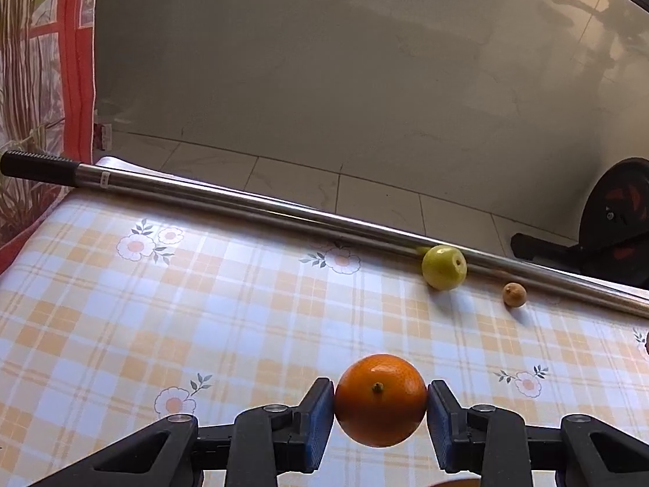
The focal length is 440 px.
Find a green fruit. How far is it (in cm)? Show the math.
Location: (442, 264)
Edges: (444, 245), (444, 290)
Span in the image = 290 - 245 = 45 px
Actual span ≈ 4.7 cm
Distance = focal length · actual span / span in the image = 440 · 4.7 / 45 = 46.0 cm
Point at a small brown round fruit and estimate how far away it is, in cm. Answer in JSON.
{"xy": [513, 293], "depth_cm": 47.2}
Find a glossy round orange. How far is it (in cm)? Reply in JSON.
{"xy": [380, 395], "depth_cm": 12.9}
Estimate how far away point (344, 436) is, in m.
0.314
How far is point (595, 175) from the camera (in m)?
1.499
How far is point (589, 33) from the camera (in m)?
1.122
